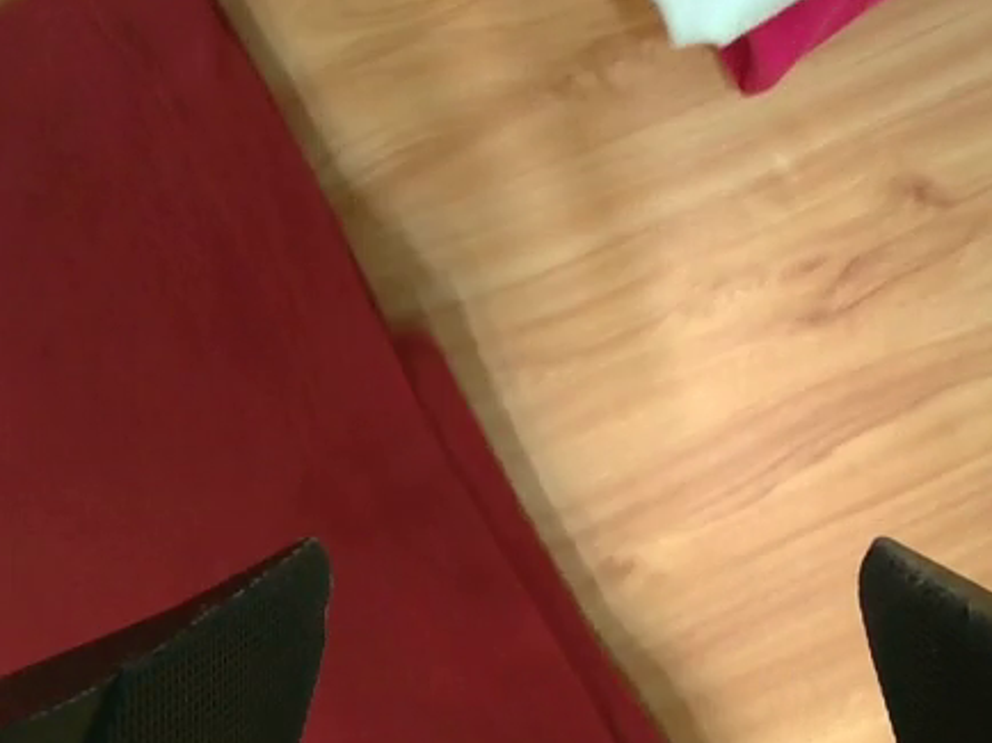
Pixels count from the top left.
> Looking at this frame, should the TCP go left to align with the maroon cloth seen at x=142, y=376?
yes
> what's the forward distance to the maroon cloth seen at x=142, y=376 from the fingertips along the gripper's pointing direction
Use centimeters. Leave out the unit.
8.8
